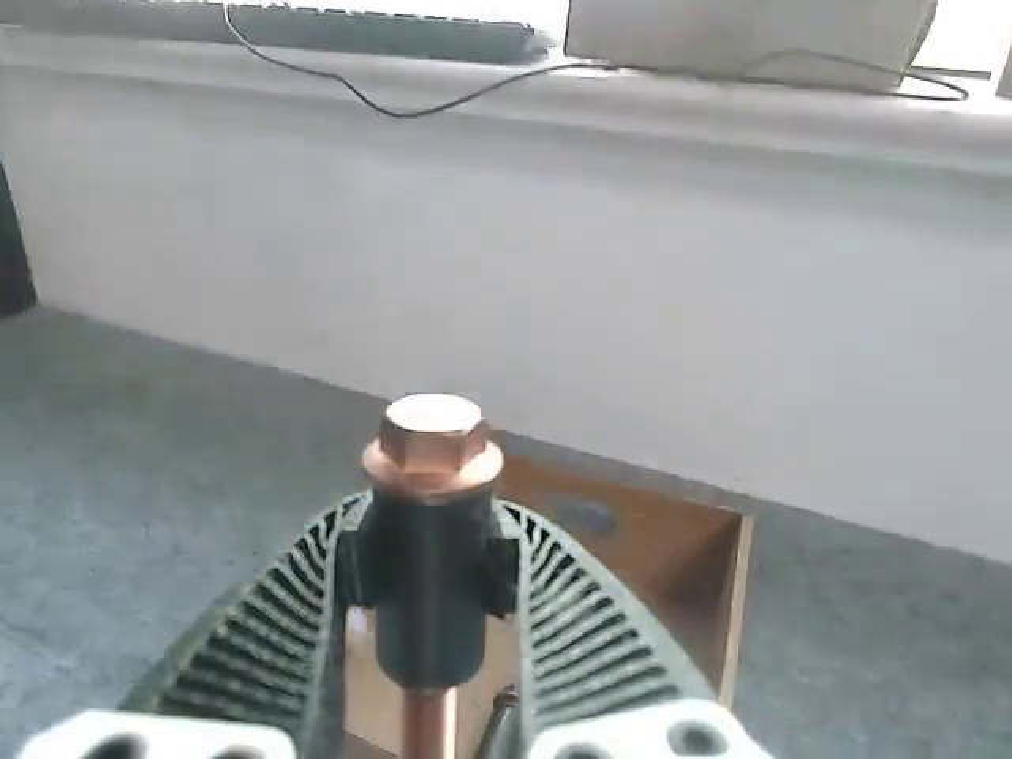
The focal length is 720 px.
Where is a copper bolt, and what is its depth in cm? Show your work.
Location: (434, 451)
Opposite edges: (364, 463), (488, 430)
Size in the image = √((488 − 364)² + (463 − 430)²) = 128 px
Real size ≈ 2.0 cm
Depth = focal length × real size / size in the image = 720 × 2.0 / 128 = 11.2 cm
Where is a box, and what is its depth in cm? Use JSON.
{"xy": [680, 552], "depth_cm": 40.2}
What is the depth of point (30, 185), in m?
0.653
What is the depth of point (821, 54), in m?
0.358
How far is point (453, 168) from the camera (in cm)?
47.5
